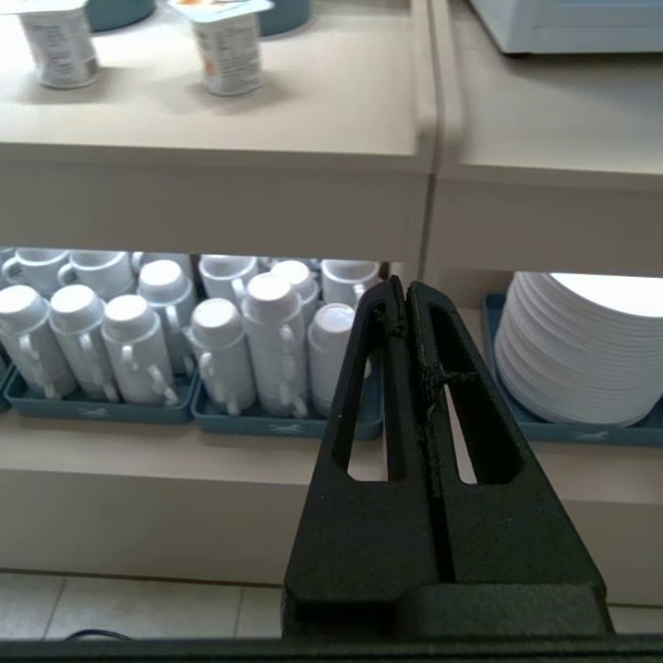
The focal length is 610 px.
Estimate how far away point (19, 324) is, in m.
0.779
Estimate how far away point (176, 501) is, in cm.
86.5
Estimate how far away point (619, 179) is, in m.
0.425
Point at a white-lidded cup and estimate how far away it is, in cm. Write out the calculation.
Location: (215, 329)
Edges: (197, 363), (248, 350)
Apparent span = sqrt((248 - 197)^2 + (363 - 350)^2) = 53 px
Actual span: about 6.8 cm
Distance from the camera = focal length * actual span / apparent span = 610 * 6.8 / 53 = 78.3 cm
